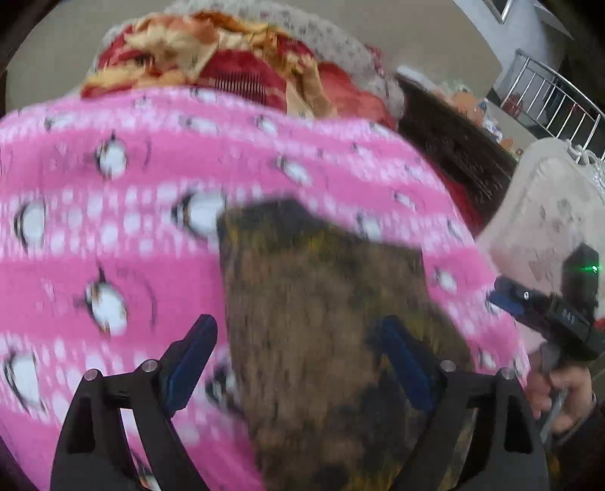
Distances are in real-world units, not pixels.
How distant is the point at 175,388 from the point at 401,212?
1.050 ft

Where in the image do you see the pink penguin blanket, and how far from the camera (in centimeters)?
[114,246], 13.9 centimeters

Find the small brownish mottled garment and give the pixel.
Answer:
(321, 321)

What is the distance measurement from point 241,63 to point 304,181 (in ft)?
1.742

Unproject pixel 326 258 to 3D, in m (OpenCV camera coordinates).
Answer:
(0.023, 0.005, 0.193)

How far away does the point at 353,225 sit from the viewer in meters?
0.242

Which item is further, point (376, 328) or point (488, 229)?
point (488, 229)

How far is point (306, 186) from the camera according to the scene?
226 mm

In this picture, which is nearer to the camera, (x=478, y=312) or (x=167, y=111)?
(x=167, y=111)

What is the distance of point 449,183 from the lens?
23.39 inches

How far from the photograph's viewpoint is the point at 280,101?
0.557 meters

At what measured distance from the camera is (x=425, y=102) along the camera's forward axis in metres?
0.884

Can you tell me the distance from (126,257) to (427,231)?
363mm

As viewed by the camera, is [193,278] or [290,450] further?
[193,278]

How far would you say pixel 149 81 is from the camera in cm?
24.8

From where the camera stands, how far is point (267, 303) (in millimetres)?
154

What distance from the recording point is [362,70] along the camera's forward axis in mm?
723

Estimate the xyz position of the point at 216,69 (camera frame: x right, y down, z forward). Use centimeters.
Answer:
(-21.9, -48.6, 44.2)

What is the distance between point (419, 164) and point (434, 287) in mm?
308
